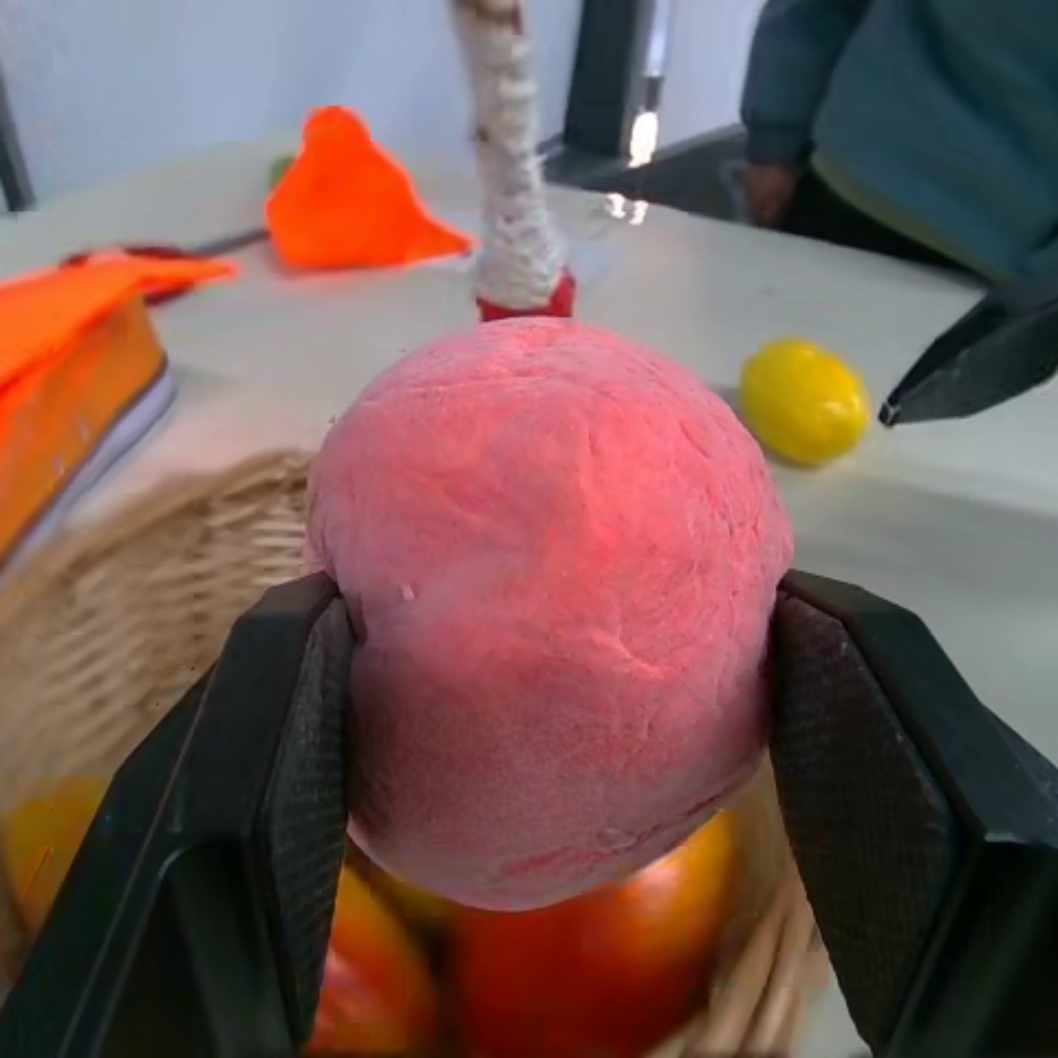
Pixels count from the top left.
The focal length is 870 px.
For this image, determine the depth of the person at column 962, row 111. Somewhere near 65.5 centimeters.
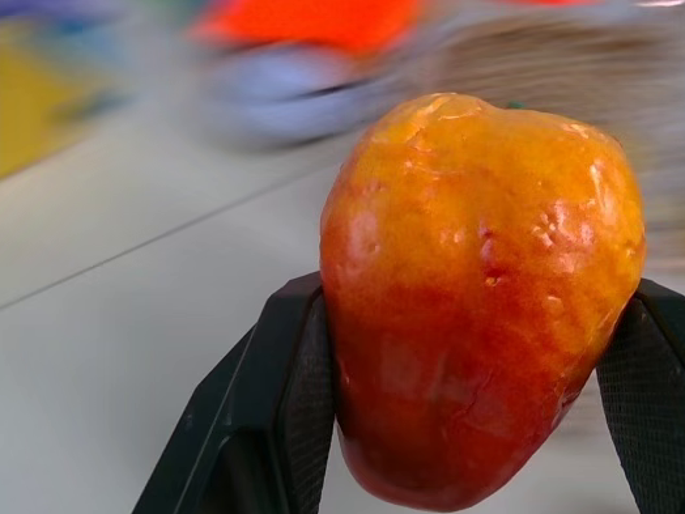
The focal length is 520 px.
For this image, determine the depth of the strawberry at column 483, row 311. Somewhere near 7.0 centimeters.
